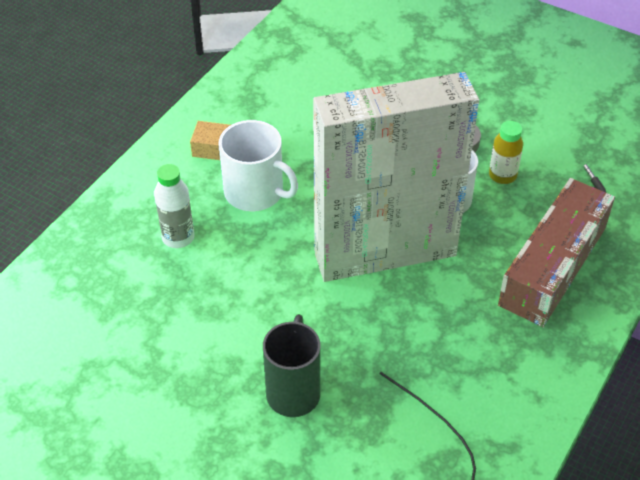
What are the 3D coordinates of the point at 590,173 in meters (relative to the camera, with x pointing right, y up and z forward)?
(0.403, 0.099, 1.605)

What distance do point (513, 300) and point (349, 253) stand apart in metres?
0.226

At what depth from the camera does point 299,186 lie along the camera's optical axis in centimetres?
160.1

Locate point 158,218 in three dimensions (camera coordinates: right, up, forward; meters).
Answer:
(-0.225, 0.030, 1.500)

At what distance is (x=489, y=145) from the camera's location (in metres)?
1.657

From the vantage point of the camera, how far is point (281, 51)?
1.803 metres

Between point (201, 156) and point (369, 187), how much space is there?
1.224ft

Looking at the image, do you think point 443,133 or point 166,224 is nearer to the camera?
point 443,133

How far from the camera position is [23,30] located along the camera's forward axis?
3.041 metres

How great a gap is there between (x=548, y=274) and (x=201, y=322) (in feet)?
1.514

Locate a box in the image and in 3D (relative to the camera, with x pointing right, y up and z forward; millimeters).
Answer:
[555,252], at (312, -17, 1429)

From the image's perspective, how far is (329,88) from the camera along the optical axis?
5.717 feet

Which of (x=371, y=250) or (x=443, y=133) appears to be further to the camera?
(x=371, y=250)

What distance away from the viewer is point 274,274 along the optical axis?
1.492 m

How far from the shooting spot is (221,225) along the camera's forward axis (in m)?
1.551

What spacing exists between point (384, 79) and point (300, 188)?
10.94 inches

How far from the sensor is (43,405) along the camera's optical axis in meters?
1.356

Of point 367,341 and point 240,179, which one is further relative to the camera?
point 240,179
